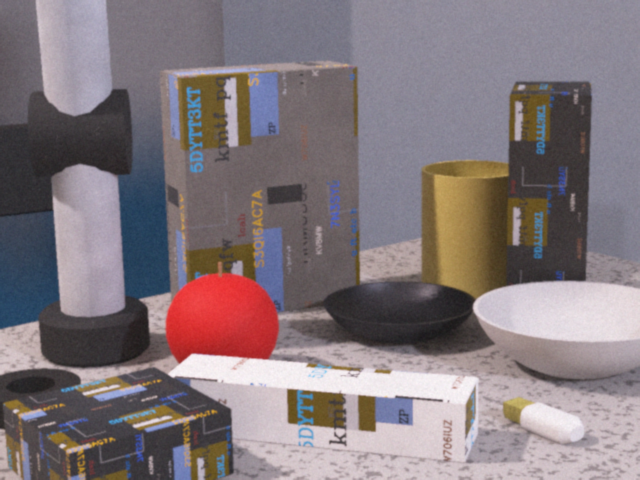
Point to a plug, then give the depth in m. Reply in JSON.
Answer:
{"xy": [544, 420], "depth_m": 0.743}

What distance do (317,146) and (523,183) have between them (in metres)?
0.173

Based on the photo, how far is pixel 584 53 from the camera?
3.948 metres

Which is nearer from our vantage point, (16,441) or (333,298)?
(16,441)

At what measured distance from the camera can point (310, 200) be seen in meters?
1.006

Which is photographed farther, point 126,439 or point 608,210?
point 608,210

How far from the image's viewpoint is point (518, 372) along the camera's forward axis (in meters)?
0.863

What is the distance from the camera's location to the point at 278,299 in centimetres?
101.3

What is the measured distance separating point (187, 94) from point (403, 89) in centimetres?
326.4

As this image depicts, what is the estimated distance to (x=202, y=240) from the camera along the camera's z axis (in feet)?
3.200

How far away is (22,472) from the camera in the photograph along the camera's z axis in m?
0.701

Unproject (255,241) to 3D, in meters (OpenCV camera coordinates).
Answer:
(-0.053, 0.001, 0.994)

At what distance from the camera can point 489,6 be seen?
400.7 centimetres

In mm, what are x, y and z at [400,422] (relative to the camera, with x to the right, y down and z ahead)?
(48, 108, 720)

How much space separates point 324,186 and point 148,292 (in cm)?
207.5

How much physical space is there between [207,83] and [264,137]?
0.065m

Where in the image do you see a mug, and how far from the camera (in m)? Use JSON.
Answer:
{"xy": [464, 225], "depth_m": 1.031}

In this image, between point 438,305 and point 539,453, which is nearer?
point 539,453

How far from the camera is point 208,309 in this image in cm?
82.2
